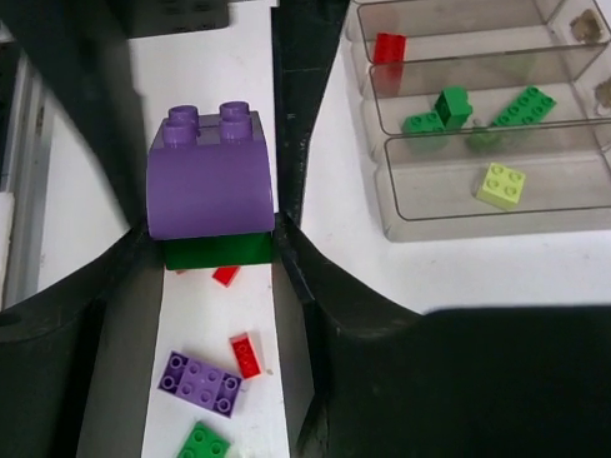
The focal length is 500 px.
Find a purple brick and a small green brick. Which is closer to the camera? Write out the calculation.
Purple brick: pixel (210, 188), depth ≈ 12.6 cm
Small green brick: pixel (454, 108), depth ≈ 46.9 cm
Comparison: 12.6 < 46.9
Closer to the camera: purple brick
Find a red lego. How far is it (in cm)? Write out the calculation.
Pixel: (243, 348)
Edge pixels: (238, 335), (252, 375)
Apparent size = √((252 − 238)² + (375 − 335)²) = 42 px
Physical size ≈ 3.3 cm
Distance from the camera = focal length × physical size ÷ apparent size = 500 × 3.3 ÷ 42 = 39.3 cm
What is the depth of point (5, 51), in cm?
58.6
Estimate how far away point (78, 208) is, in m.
0.489
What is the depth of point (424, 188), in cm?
46.9
